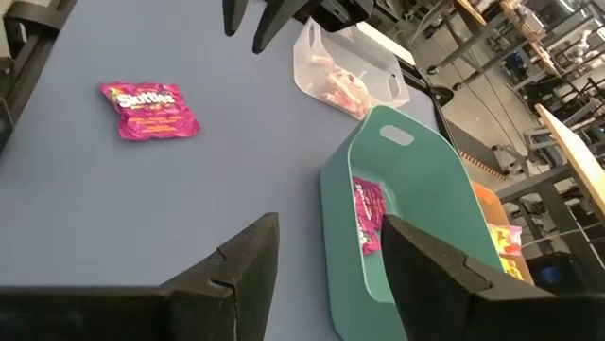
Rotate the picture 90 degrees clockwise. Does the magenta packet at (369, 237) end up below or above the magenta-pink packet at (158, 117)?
Below

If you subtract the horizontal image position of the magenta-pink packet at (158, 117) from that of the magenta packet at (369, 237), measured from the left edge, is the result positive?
Yes

